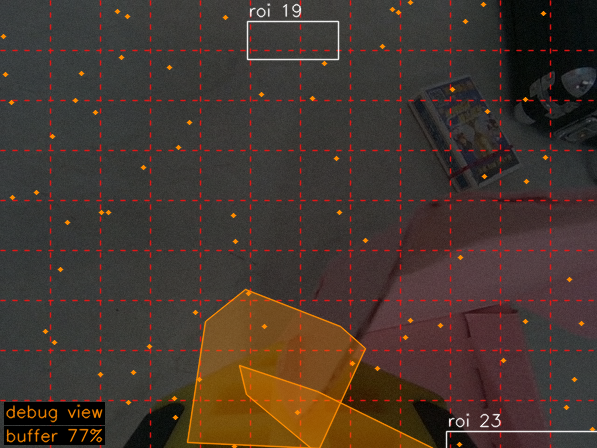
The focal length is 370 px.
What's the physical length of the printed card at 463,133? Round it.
9 cm
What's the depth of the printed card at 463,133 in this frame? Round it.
28 cm
